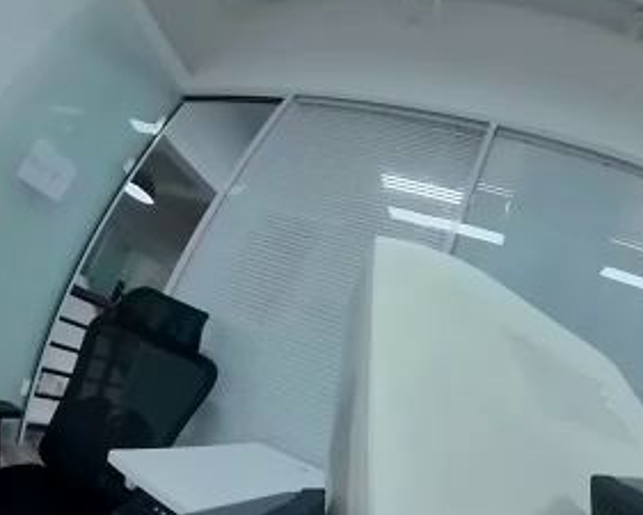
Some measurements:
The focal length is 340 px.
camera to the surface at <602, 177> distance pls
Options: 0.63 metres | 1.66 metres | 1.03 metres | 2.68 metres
1.03 metres

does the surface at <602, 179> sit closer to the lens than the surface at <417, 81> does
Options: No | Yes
Yes

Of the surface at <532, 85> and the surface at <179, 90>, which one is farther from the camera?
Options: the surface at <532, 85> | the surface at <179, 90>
the surface at <179, 90>

